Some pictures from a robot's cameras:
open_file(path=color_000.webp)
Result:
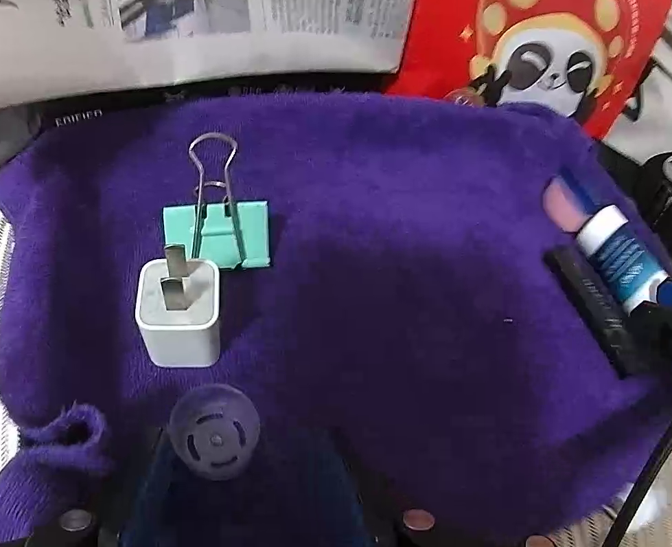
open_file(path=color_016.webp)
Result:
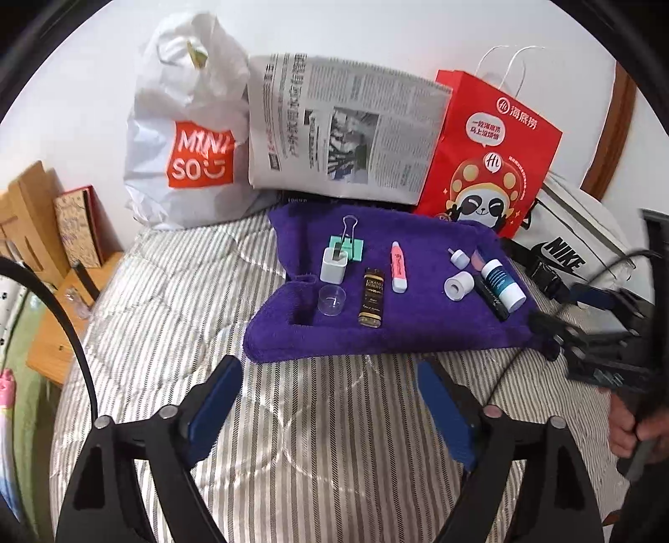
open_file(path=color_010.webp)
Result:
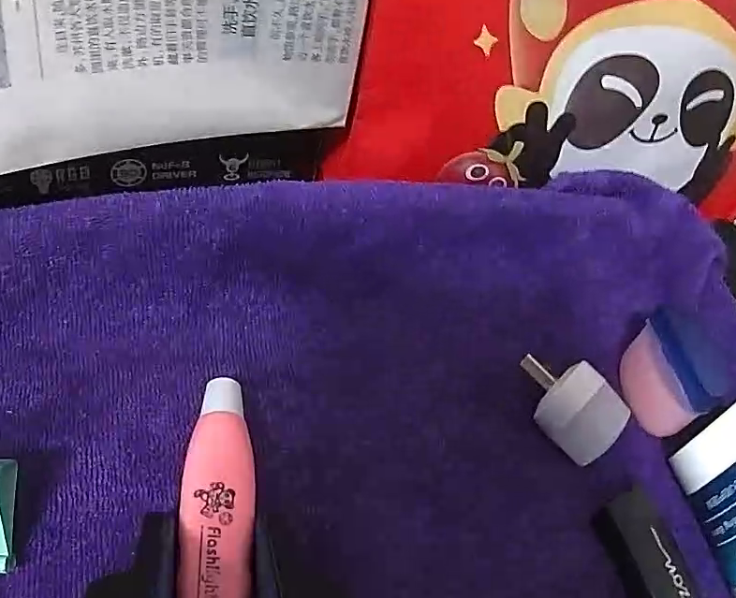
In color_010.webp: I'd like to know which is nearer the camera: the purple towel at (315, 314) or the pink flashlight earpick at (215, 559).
the pink flashlight earpick

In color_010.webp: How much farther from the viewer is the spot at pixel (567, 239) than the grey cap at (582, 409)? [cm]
4.0 centimeters

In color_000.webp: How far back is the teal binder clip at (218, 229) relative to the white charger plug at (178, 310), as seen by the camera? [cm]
3.8 centimeters

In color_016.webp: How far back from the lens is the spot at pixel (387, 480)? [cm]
15.9 centimeters

